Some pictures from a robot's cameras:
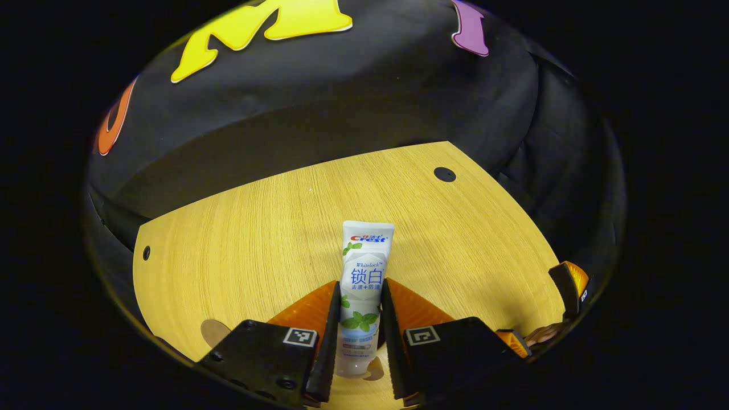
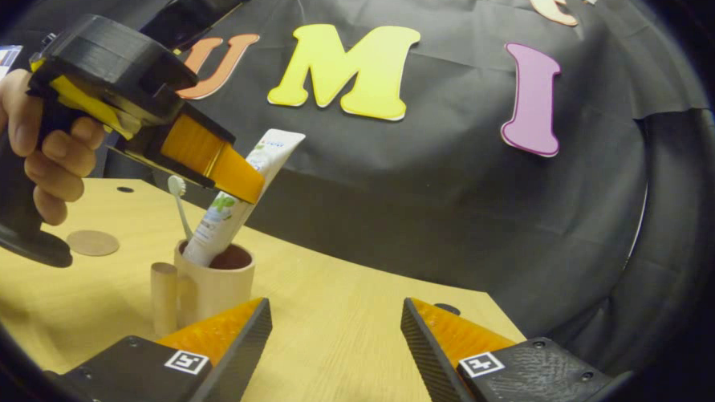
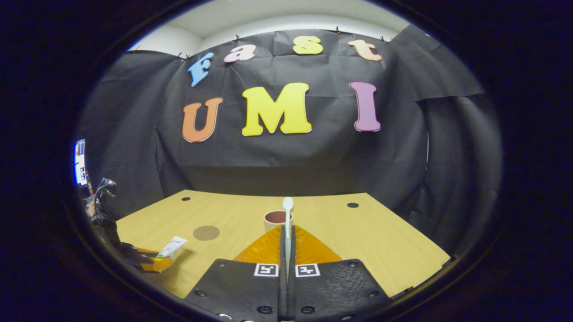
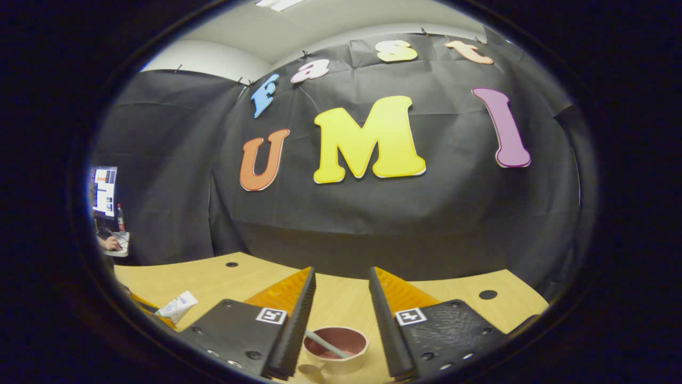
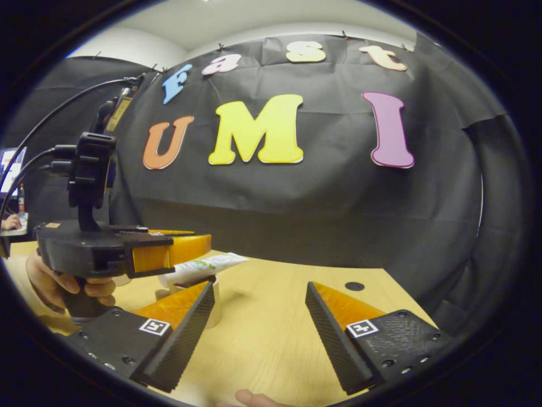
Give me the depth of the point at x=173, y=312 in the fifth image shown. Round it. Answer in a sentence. The depth at the point at x=173, y=312 in the fifth image shown is 0.08 meters.
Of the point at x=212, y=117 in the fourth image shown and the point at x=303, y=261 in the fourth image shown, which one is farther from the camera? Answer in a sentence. For the point at x=303, y=261 in the fourth image shown versus the point at x=212, y=117 in the fourth image shown, the deeper object is the point at x=212, y=117 in the fourth image shown.
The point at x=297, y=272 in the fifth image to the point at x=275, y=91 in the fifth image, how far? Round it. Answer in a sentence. The Euclidean distance from the point at x=297, y=272 in the fifth image to the point at x=275, y=91 in the fifth image measures 0.72 meters.
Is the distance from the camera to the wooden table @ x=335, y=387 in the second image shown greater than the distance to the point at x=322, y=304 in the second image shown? No.
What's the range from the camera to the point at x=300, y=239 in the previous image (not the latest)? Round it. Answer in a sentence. The point at x=300, y=239 in the previous image (not the latest) sits 0.54 meters from the camera.
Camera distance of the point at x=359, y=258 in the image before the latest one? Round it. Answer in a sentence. The image puts the point at x=359, y=258 in the image before the latest one at a depth of 0.49 meters.
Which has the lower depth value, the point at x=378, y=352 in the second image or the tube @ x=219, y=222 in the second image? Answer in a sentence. Between the tube @ x=219, y=222 in the second image and the point at x=378, y=352 in the second image, the nearer to the camera turns out to be the tube @ x=219, y=222 in the second image.
